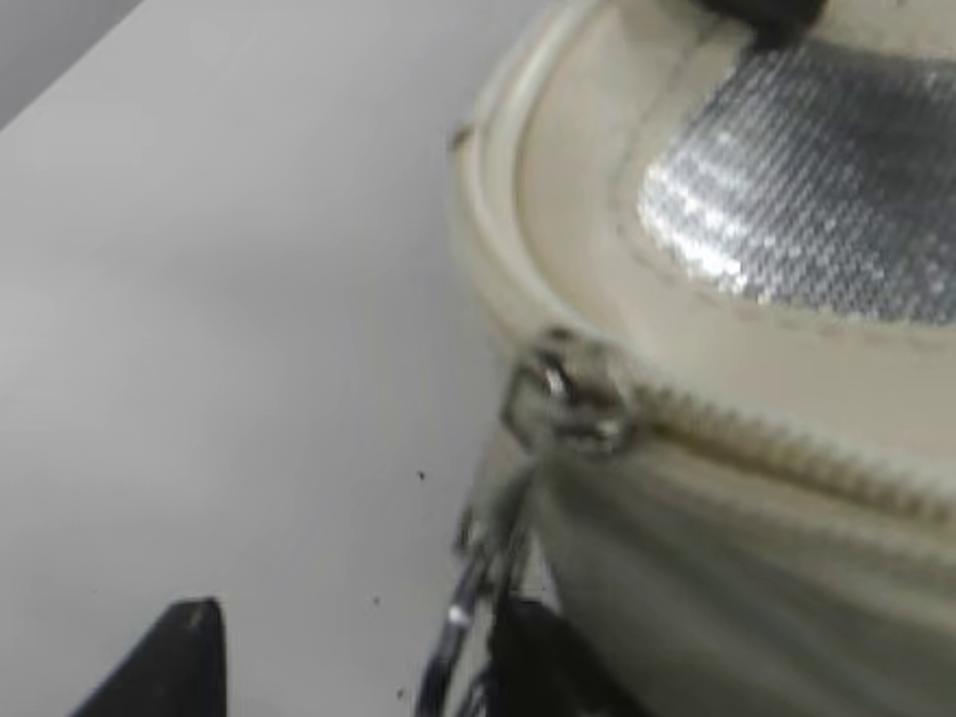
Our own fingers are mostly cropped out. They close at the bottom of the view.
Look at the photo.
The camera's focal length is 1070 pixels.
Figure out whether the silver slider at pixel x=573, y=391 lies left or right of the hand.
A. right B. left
A. right
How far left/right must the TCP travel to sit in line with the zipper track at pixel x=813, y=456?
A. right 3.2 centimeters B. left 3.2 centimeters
A. right 3.2 centimeters
